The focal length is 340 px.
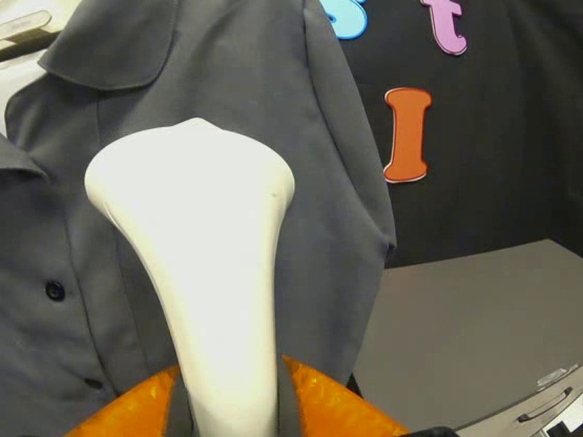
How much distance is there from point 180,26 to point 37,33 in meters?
0.105

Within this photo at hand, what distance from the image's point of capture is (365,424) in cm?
8.6

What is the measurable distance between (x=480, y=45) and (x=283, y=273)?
1.306m

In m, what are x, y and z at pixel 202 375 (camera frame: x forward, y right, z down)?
(0.107, -0.029, 0.064)

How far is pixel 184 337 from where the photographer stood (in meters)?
0.111

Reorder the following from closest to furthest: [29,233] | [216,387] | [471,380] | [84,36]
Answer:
[216,387], [84,36], [29,233], [471,380]

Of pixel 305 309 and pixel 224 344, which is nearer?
pixel 224 344

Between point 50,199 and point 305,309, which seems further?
point 305,309

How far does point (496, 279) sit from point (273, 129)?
44.2cm

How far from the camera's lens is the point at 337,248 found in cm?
24.2

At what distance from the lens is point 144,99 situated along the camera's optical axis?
185mm

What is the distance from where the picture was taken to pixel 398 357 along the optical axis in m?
0.319

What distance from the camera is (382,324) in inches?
14.73

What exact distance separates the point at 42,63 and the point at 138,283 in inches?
6.85

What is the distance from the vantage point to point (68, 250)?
186mm

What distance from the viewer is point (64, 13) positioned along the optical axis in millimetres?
153

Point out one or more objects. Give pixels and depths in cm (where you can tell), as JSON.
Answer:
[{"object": "dark grey shirt", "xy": [105, 265], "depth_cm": 20.0}, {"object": "pale hanger", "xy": [29, 5]}, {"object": "grey worktop", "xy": [476, 326], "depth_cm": 36.0}, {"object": "black booth wall", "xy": [560, 126]}, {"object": "cream garment steamer", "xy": [208, 252], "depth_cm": 11.6}]

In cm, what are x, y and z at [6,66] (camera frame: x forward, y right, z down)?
(15.2, -18.7, -12.4)
